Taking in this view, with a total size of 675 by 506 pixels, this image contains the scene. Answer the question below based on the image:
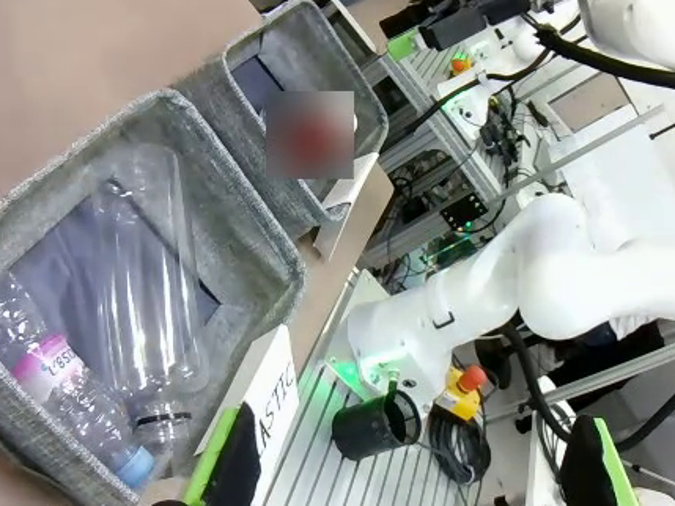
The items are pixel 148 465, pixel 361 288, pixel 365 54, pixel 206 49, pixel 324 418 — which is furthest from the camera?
pixel 365 54

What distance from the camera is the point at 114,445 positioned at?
1.278 ft

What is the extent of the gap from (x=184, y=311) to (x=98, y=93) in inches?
9.70

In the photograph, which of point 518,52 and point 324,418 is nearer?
point 324,418

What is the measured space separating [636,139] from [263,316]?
5.230ft

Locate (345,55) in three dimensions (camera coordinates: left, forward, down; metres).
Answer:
(-0.008, 0.766, -0.276)

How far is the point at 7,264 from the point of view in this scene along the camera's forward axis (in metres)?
0.38

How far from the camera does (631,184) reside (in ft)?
5.61

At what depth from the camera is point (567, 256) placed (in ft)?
2.19

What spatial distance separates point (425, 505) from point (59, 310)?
2.267 ft

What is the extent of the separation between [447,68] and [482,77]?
25.1cm

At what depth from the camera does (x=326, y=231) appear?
685mm

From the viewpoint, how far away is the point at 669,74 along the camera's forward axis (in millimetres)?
481

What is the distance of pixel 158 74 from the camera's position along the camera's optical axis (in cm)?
62.0

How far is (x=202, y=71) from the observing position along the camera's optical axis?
0.54 m

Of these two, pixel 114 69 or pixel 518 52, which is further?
pixel 518 52

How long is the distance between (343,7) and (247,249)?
1.28 meters

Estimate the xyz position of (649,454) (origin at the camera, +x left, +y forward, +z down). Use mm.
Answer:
(-1726, 2705, 1113)

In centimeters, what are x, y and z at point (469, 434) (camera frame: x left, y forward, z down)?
(-24.6, 101.2, 33.9)

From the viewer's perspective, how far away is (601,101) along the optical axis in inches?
90.30

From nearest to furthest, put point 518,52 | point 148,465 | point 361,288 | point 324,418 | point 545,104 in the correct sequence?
point 148,465 → point 324,418 → point 361,288 → point 518,52 → point 545,104

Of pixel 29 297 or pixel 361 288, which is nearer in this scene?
pixel 29 297

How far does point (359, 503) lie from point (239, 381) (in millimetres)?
420
